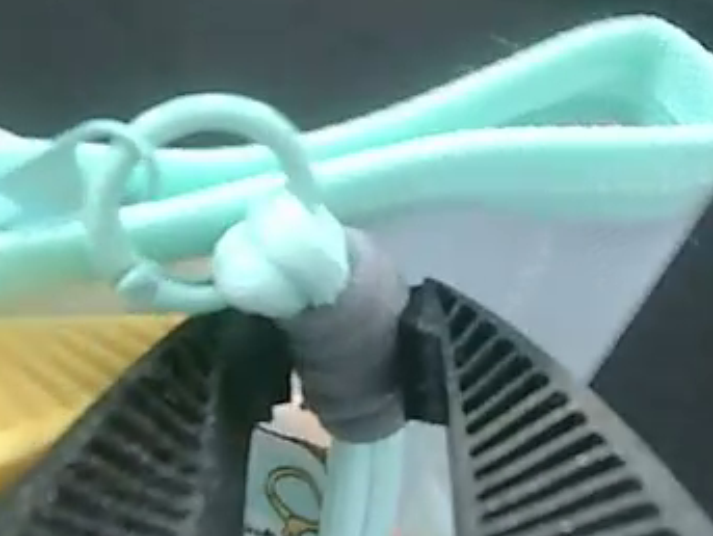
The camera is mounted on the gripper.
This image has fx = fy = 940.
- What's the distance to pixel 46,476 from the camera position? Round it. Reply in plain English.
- Roughly 9 cm.
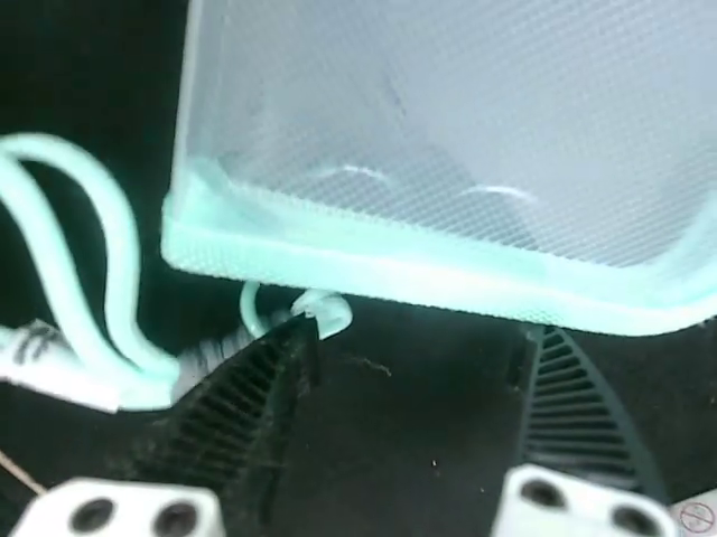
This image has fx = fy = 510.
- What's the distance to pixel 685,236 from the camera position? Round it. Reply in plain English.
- Roughly 13 cm.
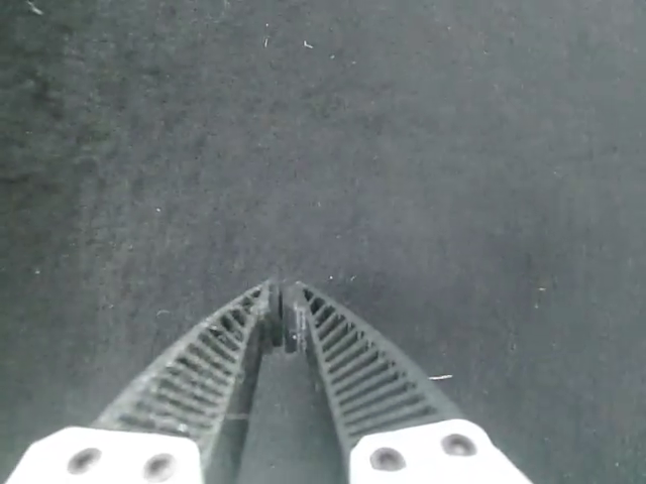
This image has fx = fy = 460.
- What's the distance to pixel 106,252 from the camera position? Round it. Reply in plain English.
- Roughly 16 cm.
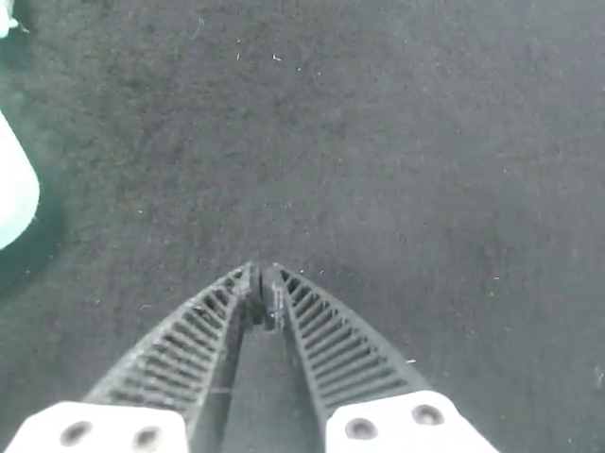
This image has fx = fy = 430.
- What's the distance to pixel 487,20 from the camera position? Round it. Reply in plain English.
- Roughly 23 cm.
